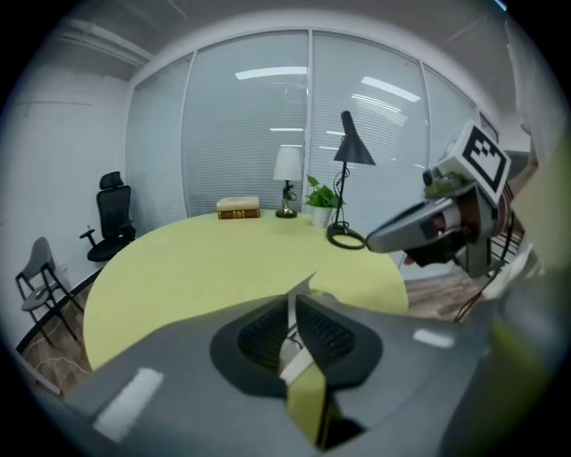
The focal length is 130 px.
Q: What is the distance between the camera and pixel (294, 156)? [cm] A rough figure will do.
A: It's about 66 cm away.
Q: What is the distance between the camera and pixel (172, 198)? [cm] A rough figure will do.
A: It's about 108 cm away.
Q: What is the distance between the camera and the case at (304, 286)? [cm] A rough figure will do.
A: It's about 21 cm away.
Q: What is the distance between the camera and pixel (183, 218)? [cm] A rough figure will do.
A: It's about 114 cm away.
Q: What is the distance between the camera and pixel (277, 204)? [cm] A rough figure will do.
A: It's about 103 cm away.
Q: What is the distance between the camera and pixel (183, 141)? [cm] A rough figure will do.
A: It's about 89 cm away.
